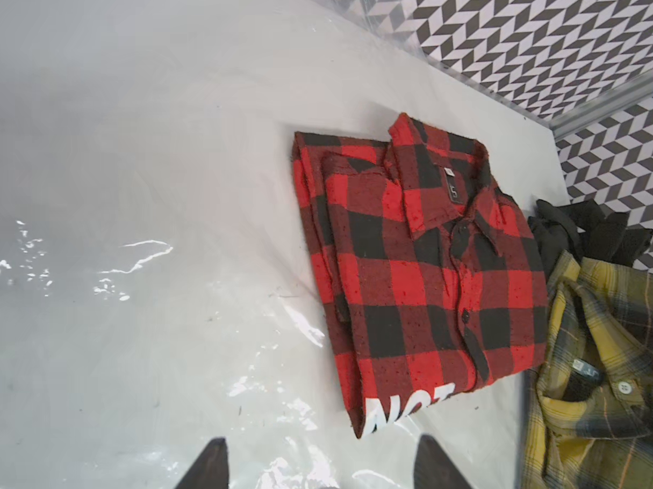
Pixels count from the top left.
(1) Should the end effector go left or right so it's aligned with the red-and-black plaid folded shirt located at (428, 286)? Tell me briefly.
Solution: Easy: right.
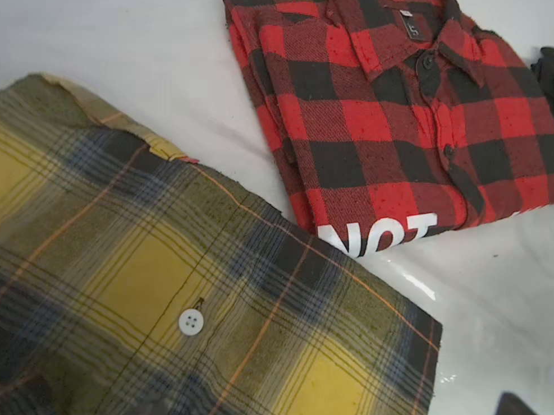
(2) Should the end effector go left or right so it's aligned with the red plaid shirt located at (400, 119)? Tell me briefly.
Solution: Easy: right.
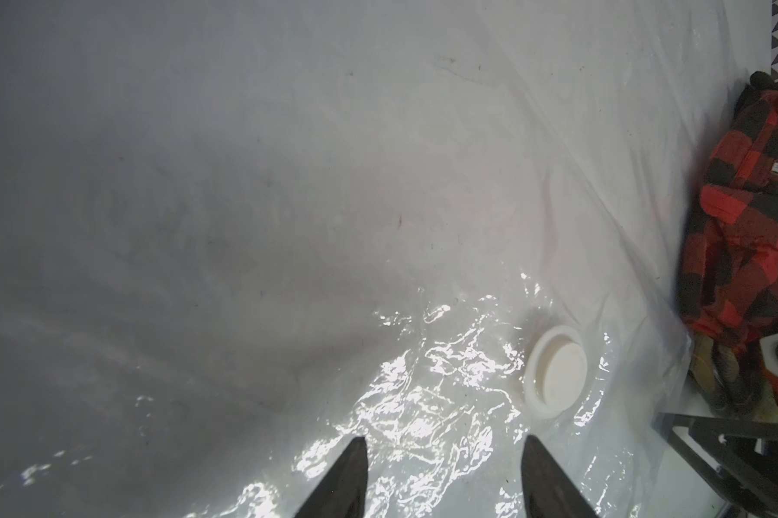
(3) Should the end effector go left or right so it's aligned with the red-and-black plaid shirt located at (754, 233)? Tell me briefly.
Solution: Easy: right.
